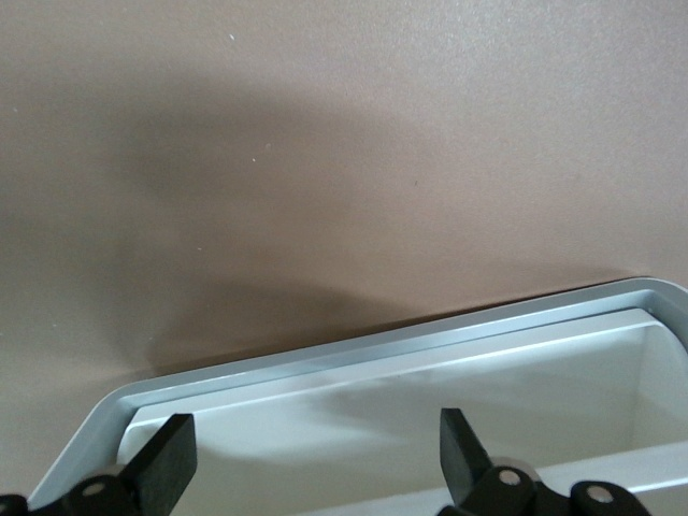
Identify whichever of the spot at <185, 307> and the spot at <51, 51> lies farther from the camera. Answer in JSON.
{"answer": "spot at <185, 307>"}
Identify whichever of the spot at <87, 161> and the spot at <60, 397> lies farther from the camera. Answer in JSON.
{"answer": "spot at <60, 397>"}
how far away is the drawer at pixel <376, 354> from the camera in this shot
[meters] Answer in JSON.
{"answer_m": 0.201}
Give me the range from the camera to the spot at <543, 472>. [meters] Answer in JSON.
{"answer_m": 0.140}
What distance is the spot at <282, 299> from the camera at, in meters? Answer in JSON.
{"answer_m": 0.203}
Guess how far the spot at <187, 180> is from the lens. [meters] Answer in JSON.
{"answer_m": 0.176}
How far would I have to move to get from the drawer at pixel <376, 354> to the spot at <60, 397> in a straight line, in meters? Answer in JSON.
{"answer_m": 0.179}
